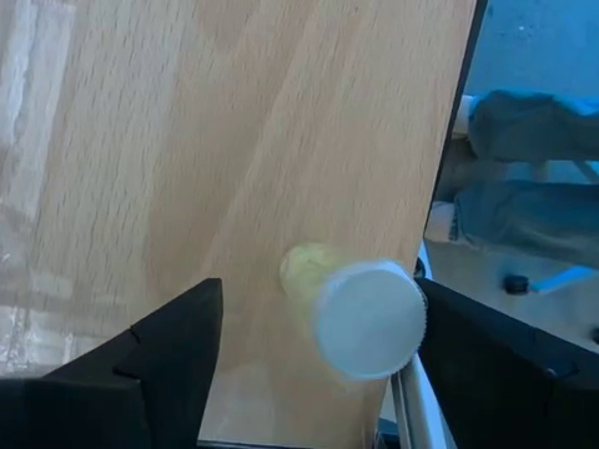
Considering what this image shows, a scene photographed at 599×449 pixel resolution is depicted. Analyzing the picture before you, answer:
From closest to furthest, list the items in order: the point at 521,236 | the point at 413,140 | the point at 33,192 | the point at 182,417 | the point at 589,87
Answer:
the point at 182,417
the point at 33,192
the point at 413,140
the point at 521,236
the point at 589,87

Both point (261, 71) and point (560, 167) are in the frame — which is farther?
point (560, 167)

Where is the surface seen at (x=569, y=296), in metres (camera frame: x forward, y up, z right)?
(1.263, -0.218, 0.818)

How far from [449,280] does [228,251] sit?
1123mm

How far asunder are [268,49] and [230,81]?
0.02 metres

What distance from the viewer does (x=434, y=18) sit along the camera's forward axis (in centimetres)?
15.7

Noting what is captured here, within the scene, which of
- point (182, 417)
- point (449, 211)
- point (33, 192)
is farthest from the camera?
point (449, 211)

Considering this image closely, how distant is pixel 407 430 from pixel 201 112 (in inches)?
5.67

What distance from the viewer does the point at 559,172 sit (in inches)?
45.06

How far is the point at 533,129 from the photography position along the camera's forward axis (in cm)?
92.3

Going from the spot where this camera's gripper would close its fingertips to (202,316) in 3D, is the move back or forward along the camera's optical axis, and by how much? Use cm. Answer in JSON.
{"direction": "back", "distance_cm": 2.8}

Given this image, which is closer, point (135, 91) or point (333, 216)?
point (135, 91)

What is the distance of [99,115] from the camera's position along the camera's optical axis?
132 mm

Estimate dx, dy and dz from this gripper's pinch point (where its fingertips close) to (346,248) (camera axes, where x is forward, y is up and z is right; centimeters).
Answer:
(4.7, 1.1, 1.4)

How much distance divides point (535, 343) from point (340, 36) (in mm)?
121

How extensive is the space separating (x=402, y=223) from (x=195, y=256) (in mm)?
81

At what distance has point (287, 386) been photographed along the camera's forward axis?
157mm

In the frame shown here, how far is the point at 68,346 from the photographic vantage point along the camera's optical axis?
137 millimetres

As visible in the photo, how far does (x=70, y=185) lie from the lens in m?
0.13

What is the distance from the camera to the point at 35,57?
125mm

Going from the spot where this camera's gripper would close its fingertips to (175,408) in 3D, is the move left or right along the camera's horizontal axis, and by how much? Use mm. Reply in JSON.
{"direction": "left", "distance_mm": 25}

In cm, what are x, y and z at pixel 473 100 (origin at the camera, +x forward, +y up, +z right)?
(106.7, 32.0, 44.7)

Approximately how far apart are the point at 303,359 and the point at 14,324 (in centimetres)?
10.5

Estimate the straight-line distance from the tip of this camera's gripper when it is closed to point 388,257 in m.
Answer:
0.06

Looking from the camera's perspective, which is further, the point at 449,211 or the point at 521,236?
the point at 449,211

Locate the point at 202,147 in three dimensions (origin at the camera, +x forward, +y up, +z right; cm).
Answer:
(14.1, 2.7, -3.4)

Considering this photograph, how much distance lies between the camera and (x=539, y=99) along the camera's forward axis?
921mm
